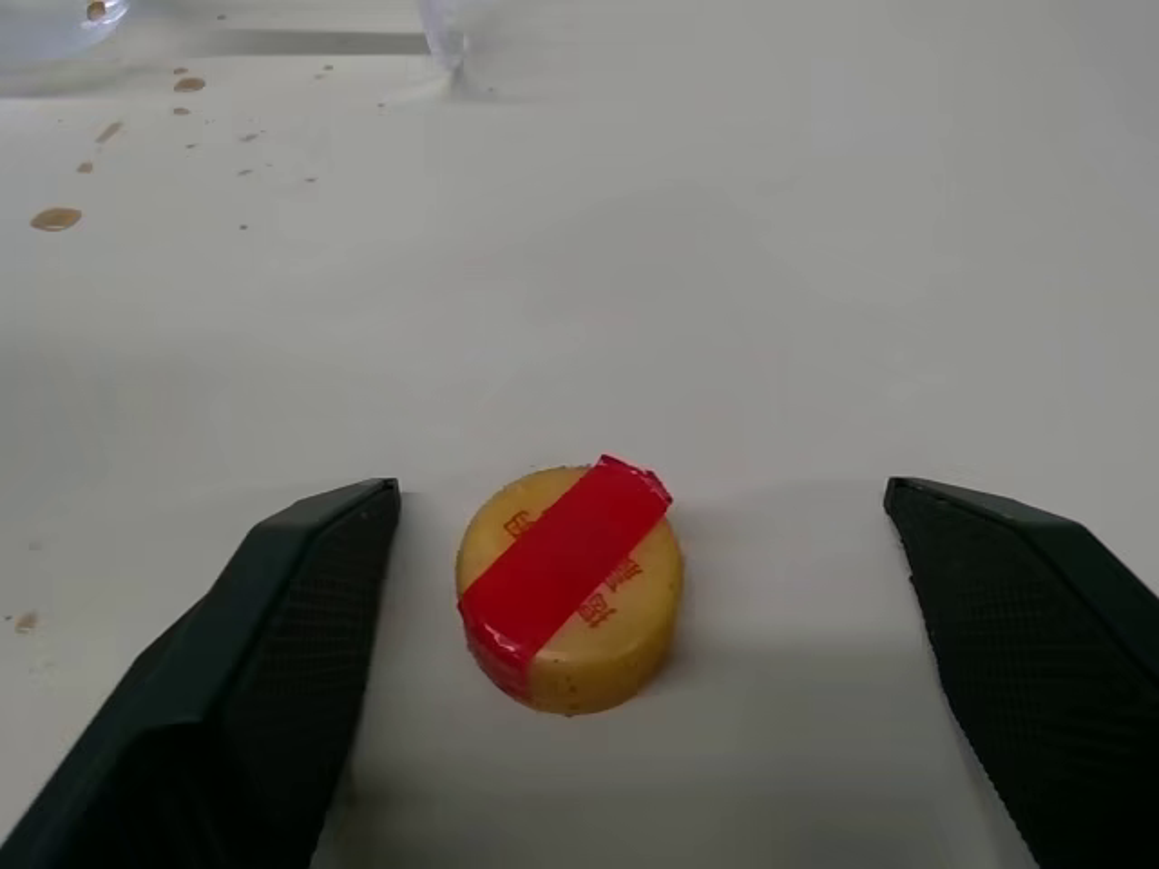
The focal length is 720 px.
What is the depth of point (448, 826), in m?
0.084
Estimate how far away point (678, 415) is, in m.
0.116
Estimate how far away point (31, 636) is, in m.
0.094
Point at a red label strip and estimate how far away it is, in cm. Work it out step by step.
Position in the image: (549, 571)
Edge pixels: (479, 661), (632, 468)
Size in pixels = sqrt((632 - 479)**2 + (661 - 468)**2) = 246 px
Physical size ~ 3.0 cm
Distance from the camera = focal length * physical size / size in pixels = 720 * 3.0 / 246 = 8.8 cm
